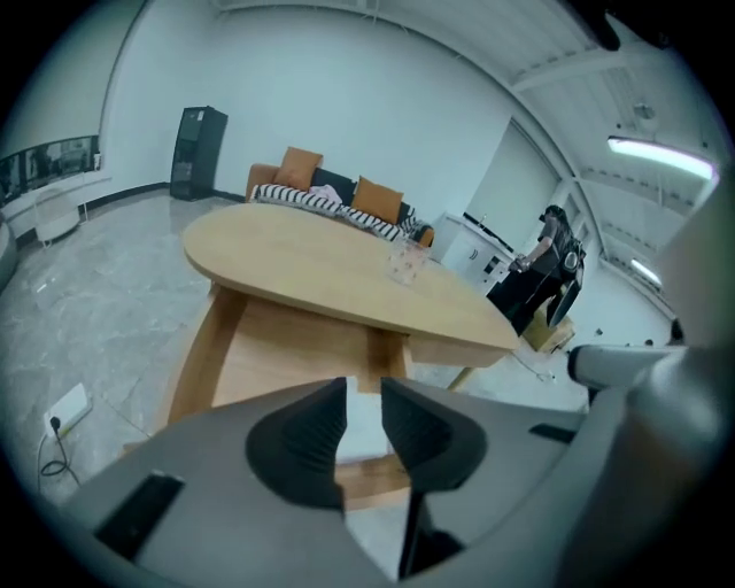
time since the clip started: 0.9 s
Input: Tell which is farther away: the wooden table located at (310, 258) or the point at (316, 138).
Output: The point at (316, 138)
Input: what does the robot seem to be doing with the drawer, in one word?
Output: opening
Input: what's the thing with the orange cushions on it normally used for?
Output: sitting on
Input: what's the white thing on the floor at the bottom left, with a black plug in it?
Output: a power strip
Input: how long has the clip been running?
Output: 0.9 s
